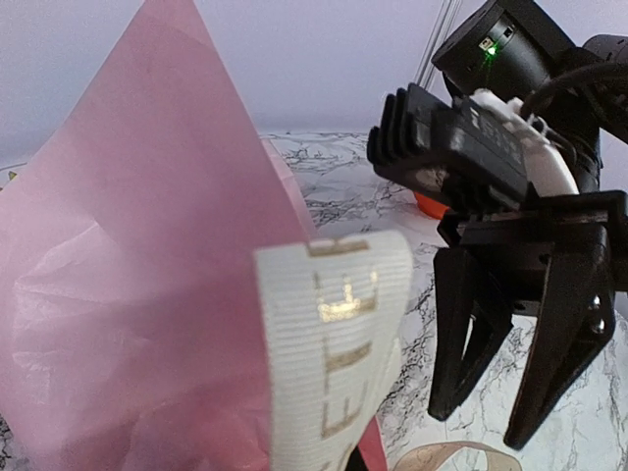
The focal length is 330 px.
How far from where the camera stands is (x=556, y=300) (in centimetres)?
9.8

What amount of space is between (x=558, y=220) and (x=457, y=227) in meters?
0.060

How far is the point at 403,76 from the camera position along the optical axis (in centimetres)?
70.3

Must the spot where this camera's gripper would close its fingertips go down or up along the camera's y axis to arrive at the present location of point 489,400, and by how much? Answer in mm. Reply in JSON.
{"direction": "down", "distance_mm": 87}

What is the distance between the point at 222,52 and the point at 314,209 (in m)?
0.293

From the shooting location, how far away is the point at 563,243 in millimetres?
104

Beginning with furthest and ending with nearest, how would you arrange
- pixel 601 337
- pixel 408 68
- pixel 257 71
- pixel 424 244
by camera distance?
1. pixel 408 68
2. pixel 257 71
3. pixel 424 244
4. pixel 601 337

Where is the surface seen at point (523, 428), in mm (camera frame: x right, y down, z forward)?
(74, 68, 92)

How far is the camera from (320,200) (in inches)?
16.80

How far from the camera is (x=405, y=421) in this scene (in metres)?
0.216

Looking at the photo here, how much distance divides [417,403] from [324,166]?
14.92 inches

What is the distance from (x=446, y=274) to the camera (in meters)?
0.148

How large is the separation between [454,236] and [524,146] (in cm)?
6.8

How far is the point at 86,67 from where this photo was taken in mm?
327

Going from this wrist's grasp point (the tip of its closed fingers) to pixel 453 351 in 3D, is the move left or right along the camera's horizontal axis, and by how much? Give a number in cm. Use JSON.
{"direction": "right", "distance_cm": 5.8}

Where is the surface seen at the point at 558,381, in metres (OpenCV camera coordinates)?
(0.098, 0.057, 0.103)

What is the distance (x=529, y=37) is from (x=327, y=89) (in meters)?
0.522

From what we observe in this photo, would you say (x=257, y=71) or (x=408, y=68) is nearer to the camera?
(x=257, y=71)

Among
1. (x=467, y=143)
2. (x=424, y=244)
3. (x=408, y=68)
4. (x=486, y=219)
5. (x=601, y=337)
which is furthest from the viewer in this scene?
(x=408, y=68)

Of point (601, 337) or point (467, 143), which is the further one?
point (601, 337)

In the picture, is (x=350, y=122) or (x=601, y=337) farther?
(x=350, y=122)

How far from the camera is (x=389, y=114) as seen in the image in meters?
0.099

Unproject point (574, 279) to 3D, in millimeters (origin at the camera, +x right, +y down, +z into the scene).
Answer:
(92, 13, 95)

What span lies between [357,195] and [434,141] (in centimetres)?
38.4

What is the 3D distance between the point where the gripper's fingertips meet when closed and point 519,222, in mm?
112

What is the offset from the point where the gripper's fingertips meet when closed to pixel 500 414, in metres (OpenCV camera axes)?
(0.158, 0.098, 0.141)

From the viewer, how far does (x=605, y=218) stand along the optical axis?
0.315 feet
